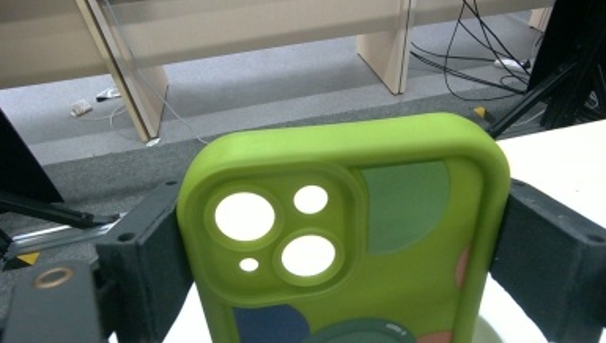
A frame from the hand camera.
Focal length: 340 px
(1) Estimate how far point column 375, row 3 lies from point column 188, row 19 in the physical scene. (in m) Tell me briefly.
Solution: The real-world distance between point column 188, row 19 and point column 375, row 3 is approximately 0.750 meters.
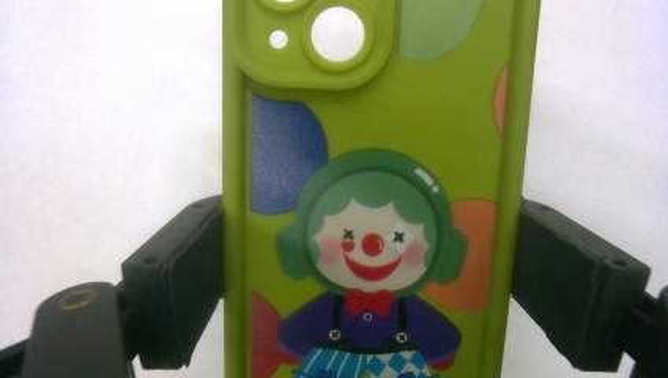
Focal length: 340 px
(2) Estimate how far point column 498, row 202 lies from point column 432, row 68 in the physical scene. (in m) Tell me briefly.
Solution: The real-world distance between point column 432, row 68 and point column 498, row 202 is approximately 0.033 meters.
